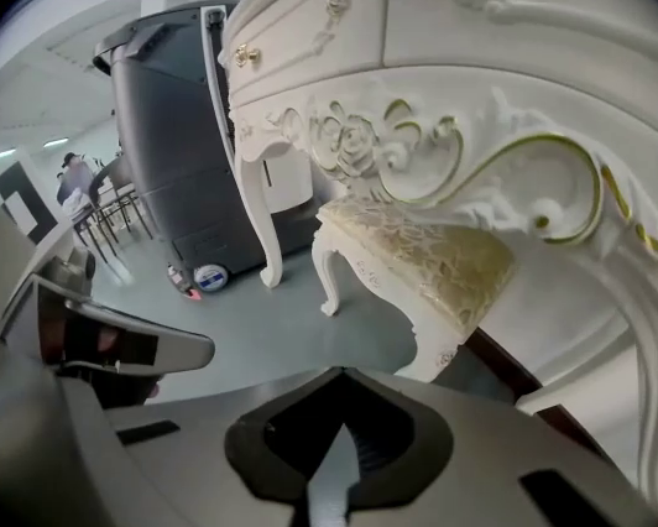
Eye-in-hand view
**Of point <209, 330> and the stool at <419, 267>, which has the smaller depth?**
the stool at <419, 267>

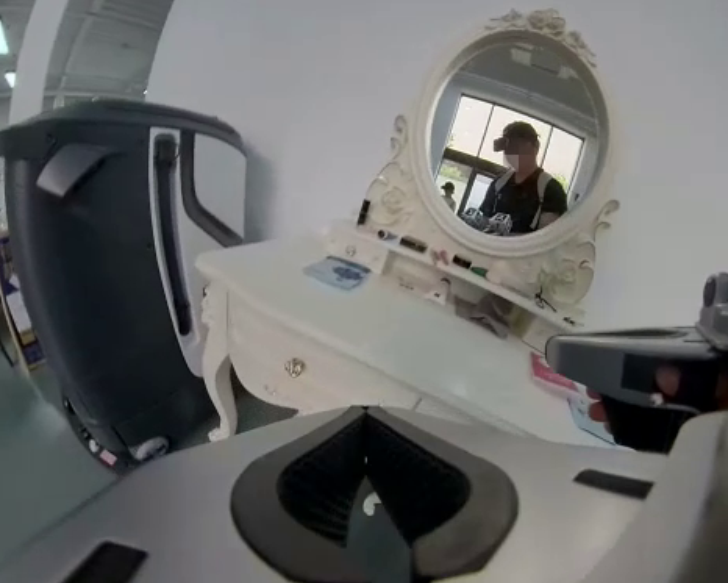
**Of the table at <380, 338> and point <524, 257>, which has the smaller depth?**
the table at <380, 338>

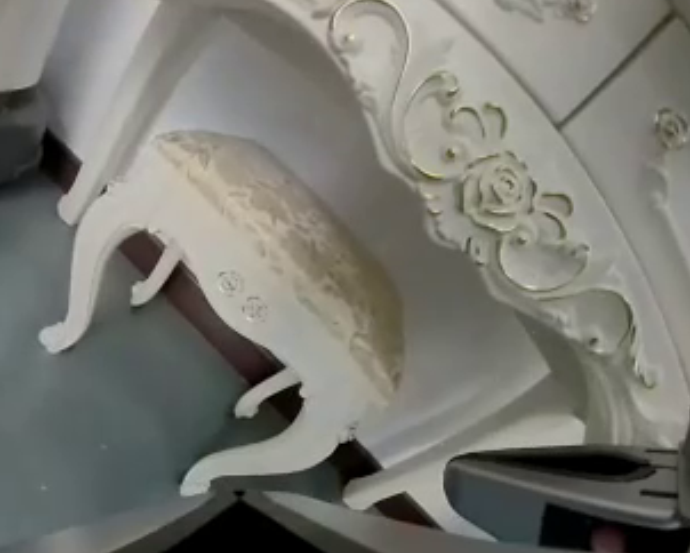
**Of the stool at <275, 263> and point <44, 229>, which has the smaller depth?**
the stool at <275, 263>

